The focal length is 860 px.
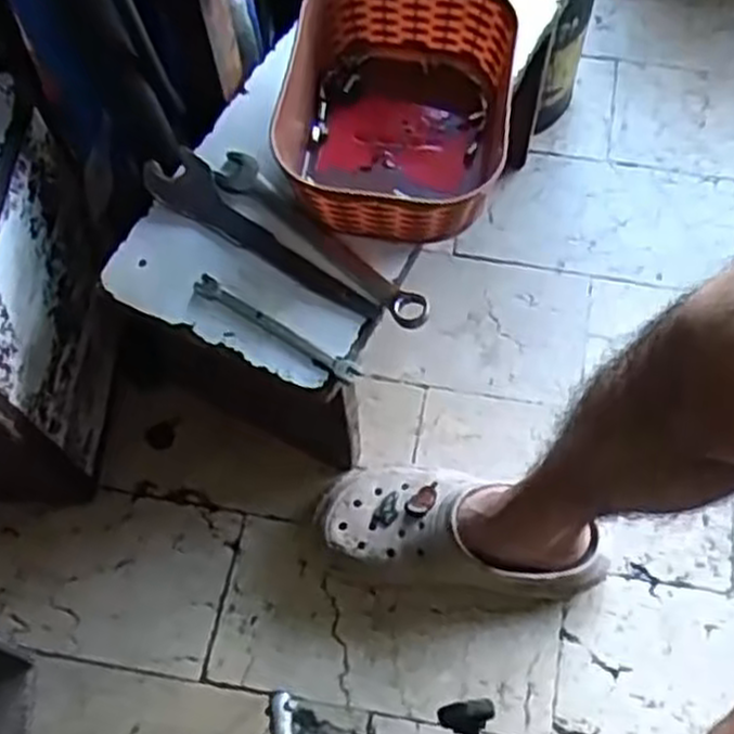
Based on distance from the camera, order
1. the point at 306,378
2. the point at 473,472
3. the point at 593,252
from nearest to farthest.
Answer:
1. the point at 306,378
2. the point at 473,472
3. the point at 593,252

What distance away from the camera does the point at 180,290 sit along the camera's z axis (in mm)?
623

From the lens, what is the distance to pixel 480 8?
0.660 m

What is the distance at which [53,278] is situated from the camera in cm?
69.8

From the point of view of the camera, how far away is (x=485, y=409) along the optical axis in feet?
2.740

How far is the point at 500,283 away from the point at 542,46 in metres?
0.242

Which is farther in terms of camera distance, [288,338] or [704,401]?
[288,338]

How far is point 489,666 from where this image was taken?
73.8 cm

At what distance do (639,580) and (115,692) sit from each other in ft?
1.514

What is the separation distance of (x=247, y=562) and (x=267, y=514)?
0.153 ft

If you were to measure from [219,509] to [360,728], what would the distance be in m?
0.230

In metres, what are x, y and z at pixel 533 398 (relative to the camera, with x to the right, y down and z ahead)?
(0.164, 0.031, 0.838)

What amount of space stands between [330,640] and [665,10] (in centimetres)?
83.8

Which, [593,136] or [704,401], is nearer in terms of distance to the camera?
[704,401]

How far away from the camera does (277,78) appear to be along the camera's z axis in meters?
0.693

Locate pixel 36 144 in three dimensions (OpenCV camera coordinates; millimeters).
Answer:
(-241, -163, 650)

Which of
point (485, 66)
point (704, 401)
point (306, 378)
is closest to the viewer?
point (704, 401)

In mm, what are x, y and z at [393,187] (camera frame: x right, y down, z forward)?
(20, -136, 654)

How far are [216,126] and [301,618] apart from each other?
1.379 ft

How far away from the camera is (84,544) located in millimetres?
792

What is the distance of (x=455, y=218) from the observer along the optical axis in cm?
60.2

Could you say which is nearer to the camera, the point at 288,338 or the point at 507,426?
the point at 288,338

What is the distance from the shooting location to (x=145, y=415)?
843mm
